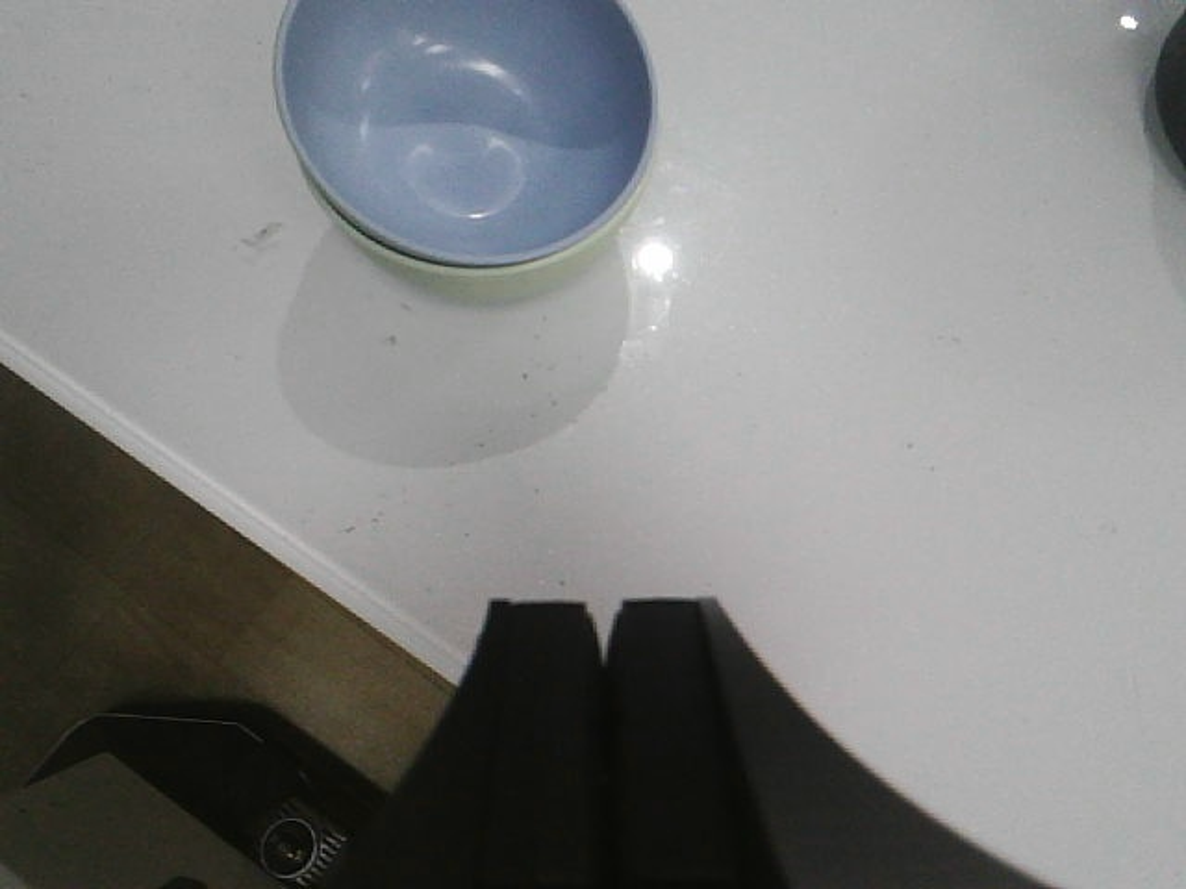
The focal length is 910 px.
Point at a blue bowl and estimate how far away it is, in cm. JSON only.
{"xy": [471, 130], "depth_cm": 38.4}
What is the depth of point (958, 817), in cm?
31.2
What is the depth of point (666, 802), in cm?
8.1
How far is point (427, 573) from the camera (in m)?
0.34
